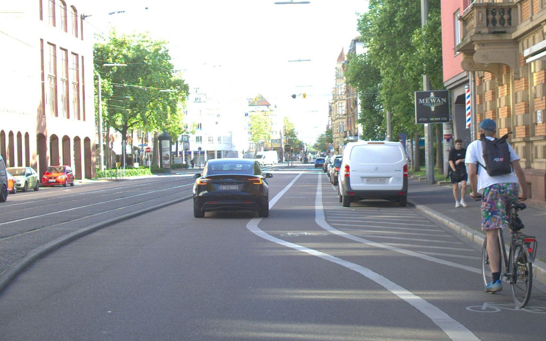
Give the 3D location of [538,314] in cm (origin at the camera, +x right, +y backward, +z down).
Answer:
(263, -1031, 142)

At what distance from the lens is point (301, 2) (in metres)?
47.9

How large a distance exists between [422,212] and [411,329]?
19.1m

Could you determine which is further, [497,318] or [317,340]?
[497,318]

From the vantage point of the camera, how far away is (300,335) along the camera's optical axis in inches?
360

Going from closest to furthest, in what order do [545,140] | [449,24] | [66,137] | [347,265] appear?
1. [347,265]
2. [545,140]
3. [449,24]
4. [66,137]

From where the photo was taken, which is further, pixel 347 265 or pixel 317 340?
pixel 347 265

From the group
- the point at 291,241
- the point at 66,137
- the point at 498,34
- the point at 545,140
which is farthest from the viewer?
the point at 66,137

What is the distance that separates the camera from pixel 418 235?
20.4 m

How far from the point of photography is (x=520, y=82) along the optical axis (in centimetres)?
2901

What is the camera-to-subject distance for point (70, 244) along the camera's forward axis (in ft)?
57.7

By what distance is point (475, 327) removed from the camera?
966 centimetres

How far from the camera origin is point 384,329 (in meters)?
9.61

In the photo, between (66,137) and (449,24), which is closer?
(449,24)

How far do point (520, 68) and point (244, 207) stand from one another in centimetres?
842

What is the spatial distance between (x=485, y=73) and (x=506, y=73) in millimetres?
583

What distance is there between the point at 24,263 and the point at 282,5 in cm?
3481

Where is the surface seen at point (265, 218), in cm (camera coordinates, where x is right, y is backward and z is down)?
(-18, -2647, 120)

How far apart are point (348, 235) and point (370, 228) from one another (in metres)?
2.04

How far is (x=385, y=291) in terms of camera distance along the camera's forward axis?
1225cm

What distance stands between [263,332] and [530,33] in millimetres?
18466

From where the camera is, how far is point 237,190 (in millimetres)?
24405

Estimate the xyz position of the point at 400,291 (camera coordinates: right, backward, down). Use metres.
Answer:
(1.52, -12.34, 1.43)
